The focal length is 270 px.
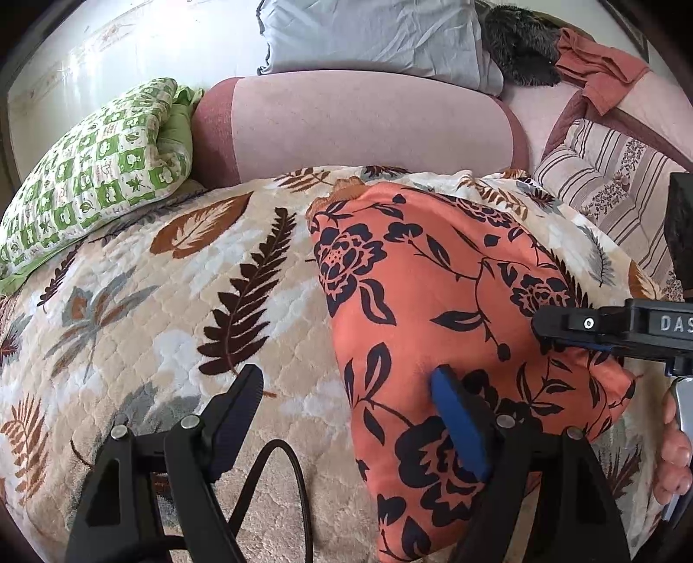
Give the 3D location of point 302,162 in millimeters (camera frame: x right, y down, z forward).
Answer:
(-76, -241, 425)

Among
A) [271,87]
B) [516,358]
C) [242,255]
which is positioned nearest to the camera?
[516,358]

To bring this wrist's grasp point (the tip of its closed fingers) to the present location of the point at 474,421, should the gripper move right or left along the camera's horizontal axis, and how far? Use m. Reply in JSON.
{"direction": "right", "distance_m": 0.042}

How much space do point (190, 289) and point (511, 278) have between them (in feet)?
0.920

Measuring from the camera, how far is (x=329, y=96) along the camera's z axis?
1.259ft

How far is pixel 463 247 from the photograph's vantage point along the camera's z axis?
0.591 ft

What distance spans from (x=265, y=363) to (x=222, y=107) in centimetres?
46.6

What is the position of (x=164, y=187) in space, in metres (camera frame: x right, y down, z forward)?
(-0.264, -0.162, 0.298)

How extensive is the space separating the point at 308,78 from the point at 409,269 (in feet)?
1.586

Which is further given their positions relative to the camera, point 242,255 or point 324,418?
point 242,255

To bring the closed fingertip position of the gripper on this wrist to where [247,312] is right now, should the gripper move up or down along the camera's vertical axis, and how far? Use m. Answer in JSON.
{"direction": "up", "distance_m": 0.023}

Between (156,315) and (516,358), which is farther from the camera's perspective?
(156,315)

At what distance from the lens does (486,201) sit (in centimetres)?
37.8

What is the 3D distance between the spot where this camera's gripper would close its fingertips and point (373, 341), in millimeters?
19

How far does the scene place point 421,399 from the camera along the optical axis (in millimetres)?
109

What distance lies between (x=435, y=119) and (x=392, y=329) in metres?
0.509

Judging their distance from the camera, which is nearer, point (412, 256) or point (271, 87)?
point (412, 256)

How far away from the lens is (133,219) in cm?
29.8

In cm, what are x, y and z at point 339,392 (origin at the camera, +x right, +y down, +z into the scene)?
(-0.4, 6.3, 17.2)

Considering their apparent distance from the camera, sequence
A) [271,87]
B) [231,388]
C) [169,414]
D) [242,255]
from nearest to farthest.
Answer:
[231,388] → [169,414] → [242,255] → [271,87]

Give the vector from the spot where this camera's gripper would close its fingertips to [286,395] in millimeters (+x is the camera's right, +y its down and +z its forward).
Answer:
(-39, 30, 37)

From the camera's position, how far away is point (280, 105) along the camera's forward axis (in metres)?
0.371

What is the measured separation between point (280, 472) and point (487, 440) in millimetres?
123

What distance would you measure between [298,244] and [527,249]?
22.8 cm

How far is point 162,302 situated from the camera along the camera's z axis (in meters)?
0.214

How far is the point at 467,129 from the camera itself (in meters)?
0.448

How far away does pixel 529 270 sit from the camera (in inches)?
7.02
